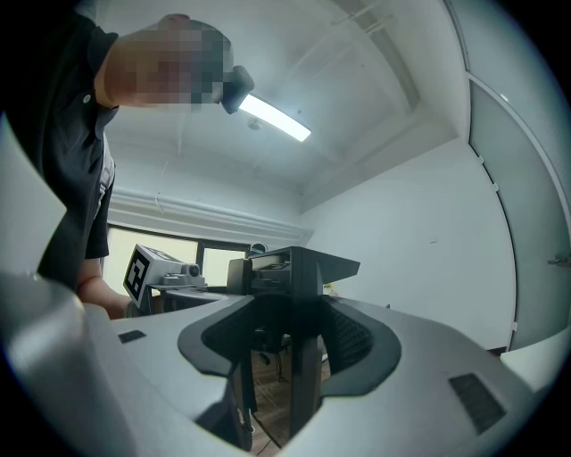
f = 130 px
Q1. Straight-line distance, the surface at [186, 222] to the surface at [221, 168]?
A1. 1.26 m

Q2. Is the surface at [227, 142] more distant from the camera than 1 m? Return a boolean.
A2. true

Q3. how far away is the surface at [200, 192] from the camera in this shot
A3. 2.12 m

